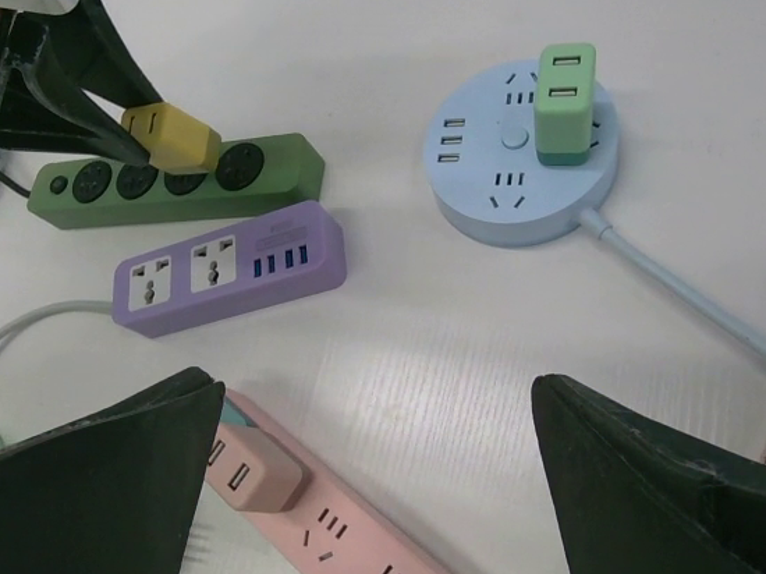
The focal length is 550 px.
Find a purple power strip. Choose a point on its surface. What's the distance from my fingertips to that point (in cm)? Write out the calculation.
Where the fingertips would meet: pixel (374, 383), depth ≈ 14.9 cm
Purple power strip: pixel (277, 257), depth ≈ 33.1 cm
Ahead = object depth - fingertip depth = 33.1 - 14.9 = 18.2 cm
Right of the fingertips ≈ -6.2 cm
Down from the fingertips ≈ -5.4 cm
Straight-line distance = sqrt(ahead^2 + right^2 + down^2) = sqrt(18.2^2 + (-6.2)^2 + (-5.4)^2) = 20.0 cm
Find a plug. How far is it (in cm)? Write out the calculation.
Location: (181, 144)
Opposite edges: (155, 166), (185, 113)
Size in pixels = sqrt((185 - 155)^2 + (166 - 113)^2) = 61 px
Actual size ≈ 3.7 cm
Depth = focal length * actual size / size in pixels = 550 * 3.7 / 61 = 33.4 cm
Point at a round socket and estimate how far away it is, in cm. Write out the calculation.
Location: (240, 166)
Opposite edges: (220, 185), (258, 147)
Size in pixels = sqrt((258 - 220)^2 + (185 - 147)^2) = 54 px
Actual size ≈ 3.6 cm
Depth = focal length * actual size / size in pixels = 550 * 3.6 / 54 = 36.7 cm
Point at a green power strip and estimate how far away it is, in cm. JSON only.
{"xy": [268, 173], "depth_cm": 35.7}
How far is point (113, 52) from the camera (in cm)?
27.4
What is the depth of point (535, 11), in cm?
36.4
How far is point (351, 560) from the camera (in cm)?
26.0
